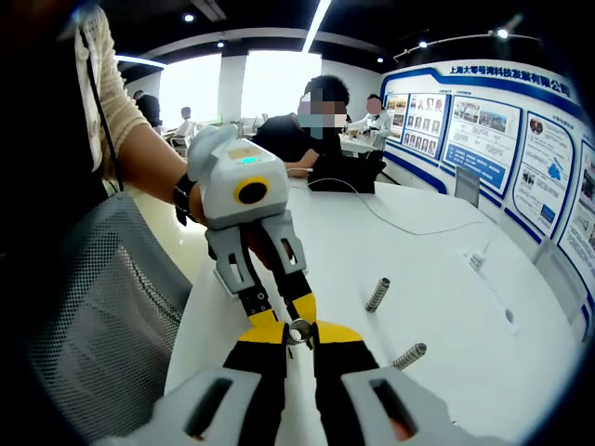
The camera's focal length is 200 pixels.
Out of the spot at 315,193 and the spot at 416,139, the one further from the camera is the spot at 416,139.
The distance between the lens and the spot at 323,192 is 59 cm.
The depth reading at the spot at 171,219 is 178 cm.
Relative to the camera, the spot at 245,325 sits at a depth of 21 cm.
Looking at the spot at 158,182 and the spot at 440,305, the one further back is the spot at 440,305.
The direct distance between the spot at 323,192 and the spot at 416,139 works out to 313 cm.
